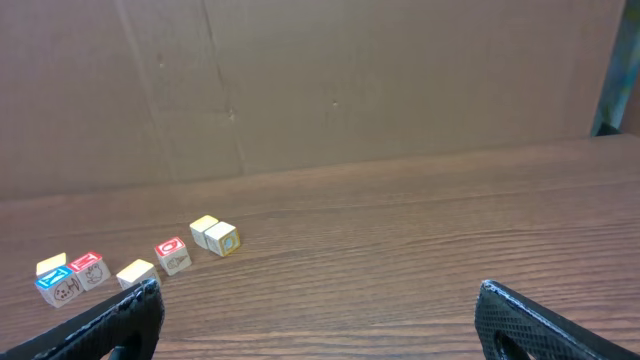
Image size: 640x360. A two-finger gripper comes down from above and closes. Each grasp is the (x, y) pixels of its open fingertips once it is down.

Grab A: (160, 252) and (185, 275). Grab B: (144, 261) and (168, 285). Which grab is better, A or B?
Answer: A

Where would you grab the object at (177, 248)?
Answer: [[150, 257], [206, 261]]

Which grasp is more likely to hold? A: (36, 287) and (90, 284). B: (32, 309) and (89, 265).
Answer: B

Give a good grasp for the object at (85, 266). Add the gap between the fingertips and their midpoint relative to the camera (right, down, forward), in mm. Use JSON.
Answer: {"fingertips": [[32, 300], [109, 260]], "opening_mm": 84, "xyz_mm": [-306, 126, 404]}

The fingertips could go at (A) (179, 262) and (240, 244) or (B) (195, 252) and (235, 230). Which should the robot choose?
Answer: B

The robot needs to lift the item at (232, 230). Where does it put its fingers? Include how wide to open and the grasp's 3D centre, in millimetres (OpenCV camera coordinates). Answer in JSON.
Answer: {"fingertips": [[217, 257], [241, 237]], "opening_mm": 44, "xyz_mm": [-114, 89, 423]}

